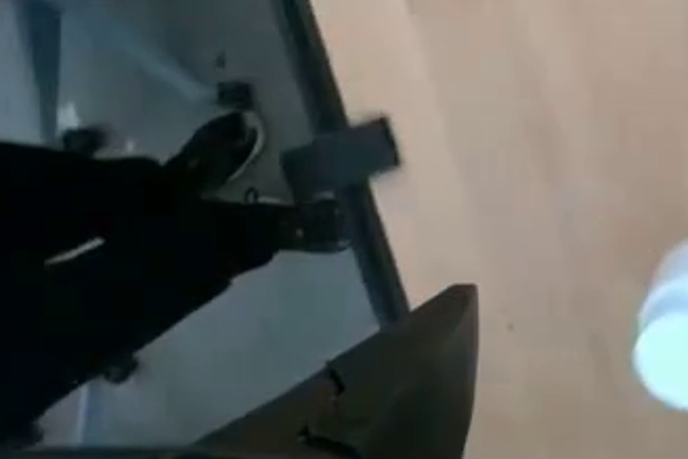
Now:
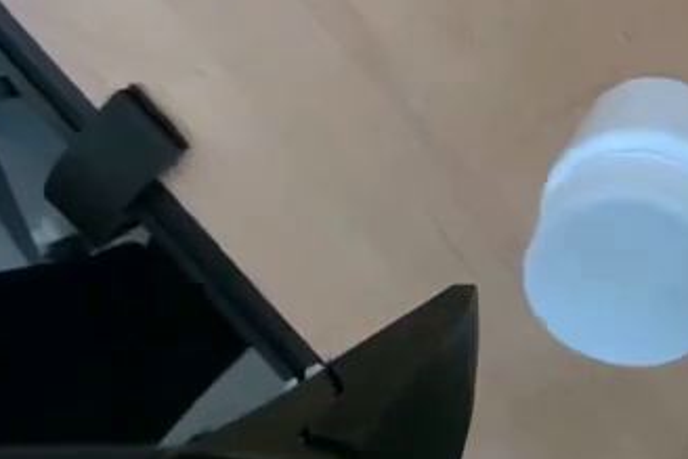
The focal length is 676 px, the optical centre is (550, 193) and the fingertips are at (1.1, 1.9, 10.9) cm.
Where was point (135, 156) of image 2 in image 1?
[362, 160]
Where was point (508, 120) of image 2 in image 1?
[622, 236]
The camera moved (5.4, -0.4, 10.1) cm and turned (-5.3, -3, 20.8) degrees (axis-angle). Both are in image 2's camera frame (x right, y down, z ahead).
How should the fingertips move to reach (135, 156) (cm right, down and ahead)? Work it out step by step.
Same point in image 1: (362, 160)
Lens distortion: small
Without the rotation = (362, 160) rotated by (5.3, 3, -20.8) degrees = (388, 161)
Disparity in x = 388 − 135 = 253 px
Pixels from centre = 388 − 550 = -162 px
Depth = (focal length × move right − pixels from centre × move ahead) / disparity = (676 × 5.4 − (-162) × 10.1) / 253 = (3650.4 − (-1636.2)) / 253 = 5286.6 / 253 = 20.9 cm
Right of the camera ≈ -13.0 cm
Down from the camera ≈ -1.2 cm
From the fingertips = (right, down, depth) − fingertips = (-13.0, -1.2, 20.9) − (1.1, 1.9, 10.9) = (-14.1, -3.1, 10.0) cm
Between the fingers? no
